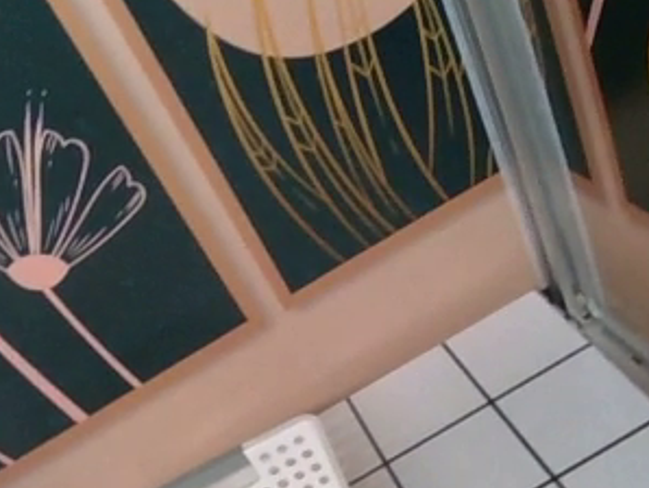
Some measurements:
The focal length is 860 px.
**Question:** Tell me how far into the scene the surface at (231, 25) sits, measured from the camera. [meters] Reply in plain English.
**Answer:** The depth of the surface at (231, 25) is 0.630 m.

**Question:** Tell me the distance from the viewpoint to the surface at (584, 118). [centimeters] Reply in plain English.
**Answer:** Seen from the camera, the surface at (584, 118) lies at a depth of 64.9 cm.

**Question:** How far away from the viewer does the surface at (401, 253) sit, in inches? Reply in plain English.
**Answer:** The z-distance from the camera to the surface at (401, 253) is 29.7 in.

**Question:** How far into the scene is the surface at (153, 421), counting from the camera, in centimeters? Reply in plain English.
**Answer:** The surface at (153, 421) lies at roughly 73.6 cm from the camera.

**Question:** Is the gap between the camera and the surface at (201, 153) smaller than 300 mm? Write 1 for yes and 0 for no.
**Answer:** 0

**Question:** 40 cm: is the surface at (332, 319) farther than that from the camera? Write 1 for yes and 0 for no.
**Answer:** 1

